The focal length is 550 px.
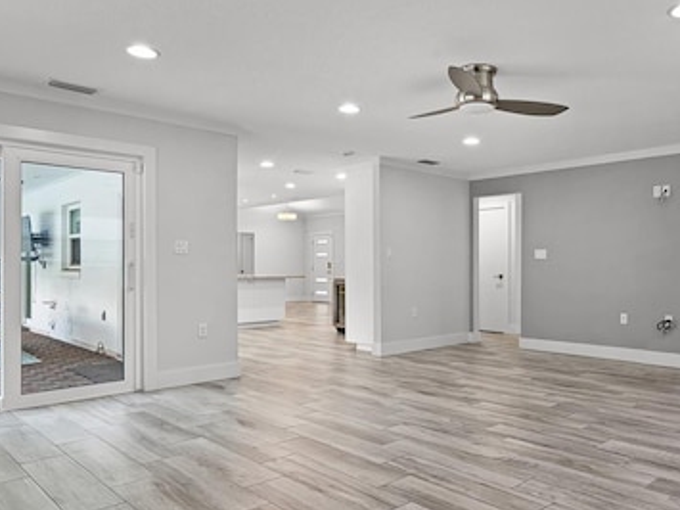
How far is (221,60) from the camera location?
3.71 metres

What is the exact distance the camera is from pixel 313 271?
15.7 meters

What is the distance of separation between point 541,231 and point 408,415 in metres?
4.08

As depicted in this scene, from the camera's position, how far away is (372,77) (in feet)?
12.9

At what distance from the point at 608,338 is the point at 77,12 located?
20.3 feet

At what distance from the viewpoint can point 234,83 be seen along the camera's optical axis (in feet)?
13.7

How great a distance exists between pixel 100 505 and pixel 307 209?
12.4 metres

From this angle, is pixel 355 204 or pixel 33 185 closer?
pixel 33 185

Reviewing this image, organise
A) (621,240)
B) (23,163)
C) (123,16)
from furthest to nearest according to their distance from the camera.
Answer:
(621,240) > (23,163) > (123,16)

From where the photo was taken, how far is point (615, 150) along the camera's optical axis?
6.13 meters

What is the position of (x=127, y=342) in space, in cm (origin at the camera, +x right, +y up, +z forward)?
(-183, -77, 511)

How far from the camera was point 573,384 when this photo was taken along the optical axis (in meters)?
5.00

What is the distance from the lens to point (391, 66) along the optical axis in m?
3.68

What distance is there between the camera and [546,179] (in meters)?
7.10

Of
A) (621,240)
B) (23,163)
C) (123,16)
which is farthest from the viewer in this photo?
(621,240)

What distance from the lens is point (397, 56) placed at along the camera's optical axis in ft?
11.5

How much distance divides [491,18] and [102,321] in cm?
431

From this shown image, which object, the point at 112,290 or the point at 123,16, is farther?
the point at 112,290

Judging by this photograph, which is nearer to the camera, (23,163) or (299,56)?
(299,56)

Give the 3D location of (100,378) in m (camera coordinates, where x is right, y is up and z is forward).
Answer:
(-2.06, -1.09, 5.11)

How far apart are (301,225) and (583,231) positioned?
33.9 ft

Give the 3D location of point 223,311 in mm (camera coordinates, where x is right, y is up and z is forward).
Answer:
(-1109, -555, 5570)

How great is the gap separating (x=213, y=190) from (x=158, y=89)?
130 centimetres
